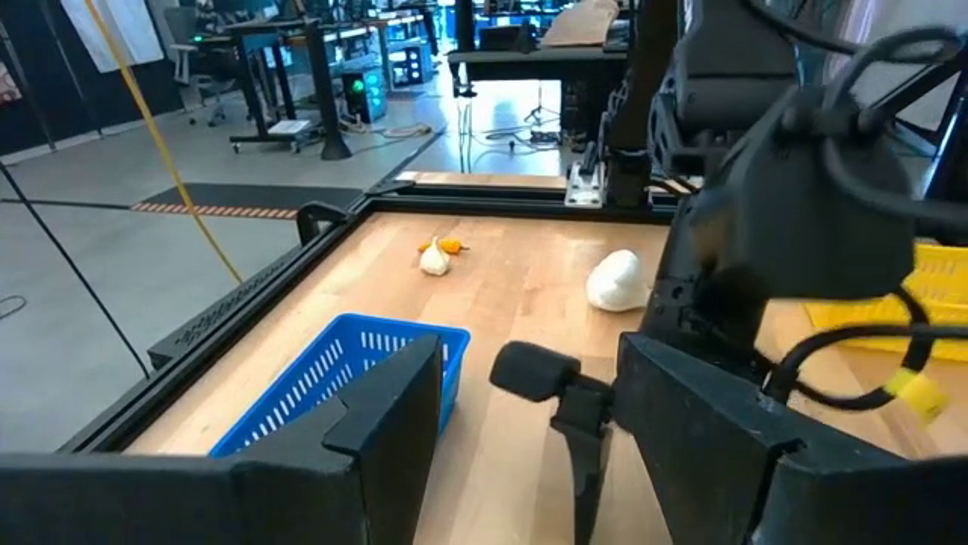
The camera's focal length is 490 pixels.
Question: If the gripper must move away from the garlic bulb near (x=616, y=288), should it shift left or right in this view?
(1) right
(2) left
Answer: 2

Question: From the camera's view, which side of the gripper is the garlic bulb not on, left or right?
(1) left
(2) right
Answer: 1

